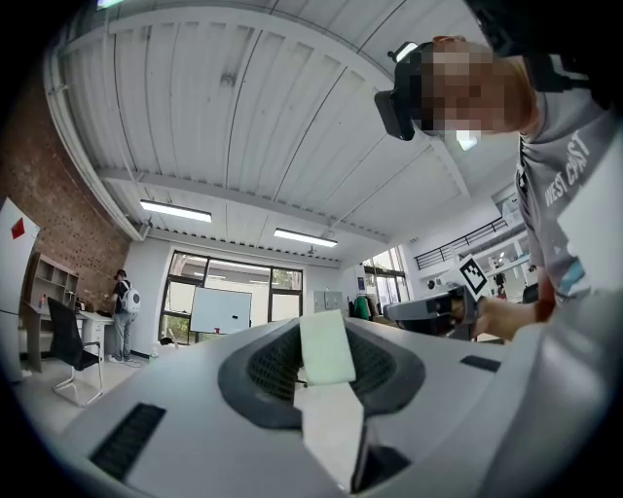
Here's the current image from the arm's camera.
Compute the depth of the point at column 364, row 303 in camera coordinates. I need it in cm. approximately 411.7 cm
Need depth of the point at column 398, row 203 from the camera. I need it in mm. approximately 2279 mm
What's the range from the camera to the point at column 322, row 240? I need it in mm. approximately 2641 mm
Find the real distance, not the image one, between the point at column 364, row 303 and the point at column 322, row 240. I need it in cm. approximately 270.1 cm
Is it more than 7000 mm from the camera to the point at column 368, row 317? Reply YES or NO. NO
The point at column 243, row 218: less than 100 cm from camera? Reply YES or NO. NO
